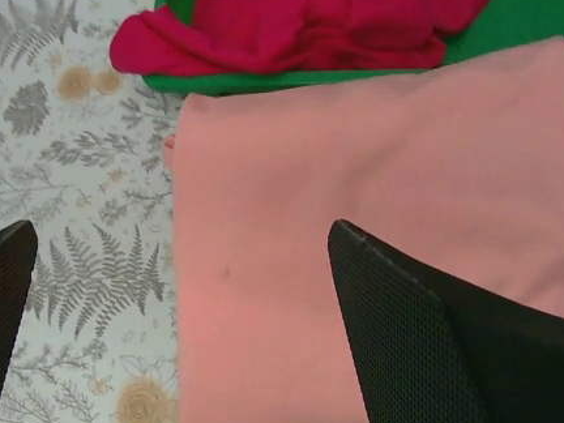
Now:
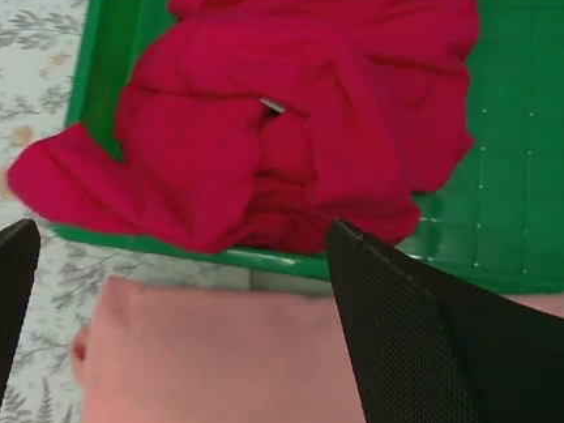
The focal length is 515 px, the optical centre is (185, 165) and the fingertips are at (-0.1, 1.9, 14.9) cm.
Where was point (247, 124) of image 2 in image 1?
out of view
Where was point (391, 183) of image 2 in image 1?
[413, 7]
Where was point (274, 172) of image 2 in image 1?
[319, 21]
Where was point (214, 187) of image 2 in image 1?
[272, 25]
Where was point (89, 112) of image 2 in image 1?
[173, 2]
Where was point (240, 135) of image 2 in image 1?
out of view
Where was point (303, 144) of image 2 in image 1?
out of view
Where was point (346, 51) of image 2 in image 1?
out of view
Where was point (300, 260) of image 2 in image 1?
[344, 73]
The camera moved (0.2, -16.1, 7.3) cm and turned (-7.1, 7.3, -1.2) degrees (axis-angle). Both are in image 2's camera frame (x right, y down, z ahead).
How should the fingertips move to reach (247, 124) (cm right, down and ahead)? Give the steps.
Same point in image 1: out of view, so can't triangulate
Estimated depth ≈ 31.2 cm
Right of the camera = (x − centre x) × depth / focal length = (247 − 185) × 31.2 / 515 = 3.8 cm
Down from the camera = (y − centre y) × depth / focal length = (124 − 165) × 31.2 / 515 = -2.5 cm
From the fingertips = (right, down, depth) − fingertips = (3.8, -2.5, 31.2) − (-0.1, 1.9, 14.9) = (3.9, -4.4, 16.3) cm
Between the fingers? no
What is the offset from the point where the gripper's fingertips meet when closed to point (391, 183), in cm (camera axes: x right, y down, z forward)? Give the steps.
Same point in image 1: (413, 7)
Lens distortion: small
Without the rotation = (413, 7) rotated by (7.1, -7.3, 1.2) degrees = (350, -52)
Disparity in y = -52 − 183 = -235 px
Pixels from centre = -52 − 165 = -217 px
Depth = (focal length × move down − pixels from centre × move ahead) / disparity = (515 × (-16.1) − (-217) × 7.3) / (-235) = (-8291.5 − (-1584.1)) / (-235) = -6707.4 / (-235) = 28.5 cm
Right of the camera = (x − centre x) × depth / focal length = (391 − 185) × 28.5 / 515 = 11.4 cm
Down from the camera = (y − centre y) × depth / focal length = (183 − 165) × 28.5 / 515 = 1.0 cm
From the fingertips = (right, down, depth) − fingertips = (11.4, 1.0, 28.5) − (-0.1, 1.9, 14.9) = (11.5, -0.9, 13.6) cm
Between the fingers? no
